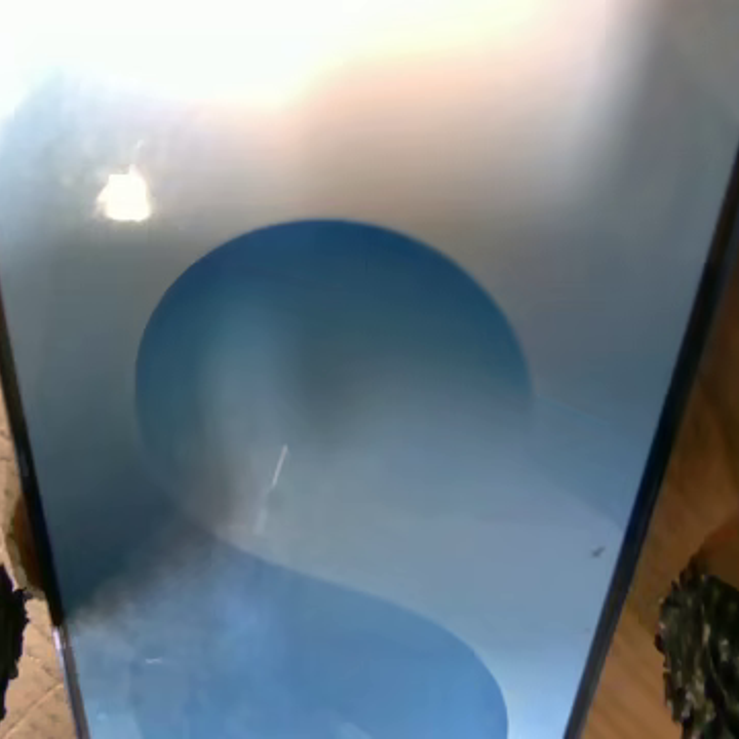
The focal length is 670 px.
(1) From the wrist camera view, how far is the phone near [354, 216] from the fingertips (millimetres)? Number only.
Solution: 57
